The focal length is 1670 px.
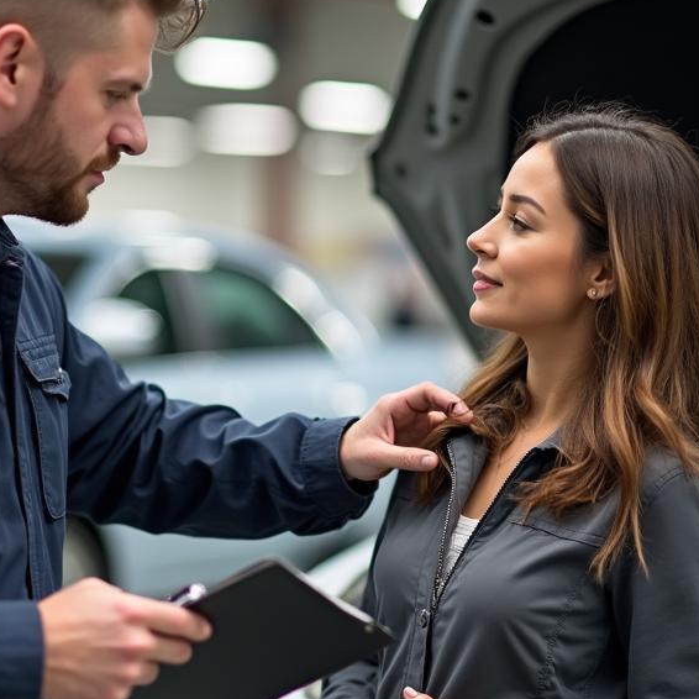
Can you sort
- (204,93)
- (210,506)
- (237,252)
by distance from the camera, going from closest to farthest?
(210,506) → (237,252) → (204,93)

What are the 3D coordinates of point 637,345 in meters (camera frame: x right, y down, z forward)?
(0.33, 0.00, 1.94)

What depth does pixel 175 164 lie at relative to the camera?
2680cm

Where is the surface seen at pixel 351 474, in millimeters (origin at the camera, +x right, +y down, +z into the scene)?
(2, 160, 2124)

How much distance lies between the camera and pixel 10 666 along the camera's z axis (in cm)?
149

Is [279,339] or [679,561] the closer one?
[679,561]

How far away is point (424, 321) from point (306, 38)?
3.78m

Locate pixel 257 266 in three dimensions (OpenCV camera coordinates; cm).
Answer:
(-39, -35, 707)

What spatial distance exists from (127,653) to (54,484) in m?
0.40

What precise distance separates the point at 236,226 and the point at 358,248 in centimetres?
207

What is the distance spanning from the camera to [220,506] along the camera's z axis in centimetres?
217

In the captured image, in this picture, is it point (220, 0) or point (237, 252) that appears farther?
point (220, 0)

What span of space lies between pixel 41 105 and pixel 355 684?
0.82m

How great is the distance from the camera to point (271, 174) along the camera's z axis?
23.5m

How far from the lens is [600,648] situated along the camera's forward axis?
1.85 metres

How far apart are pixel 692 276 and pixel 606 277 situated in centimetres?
10

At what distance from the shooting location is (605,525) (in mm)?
1834

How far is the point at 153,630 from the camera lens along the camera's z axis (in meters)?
1.52

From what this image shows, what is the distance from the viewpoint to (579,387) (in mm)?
2000

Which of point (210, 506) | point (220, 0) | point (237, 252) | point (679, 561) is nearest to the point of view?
point (679, 561)

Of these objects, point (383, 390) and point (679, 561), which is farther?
point (383, 390)

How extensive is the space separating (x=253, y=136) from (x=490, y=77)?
72.6 feet

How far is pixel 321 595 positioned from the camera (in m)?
1.59
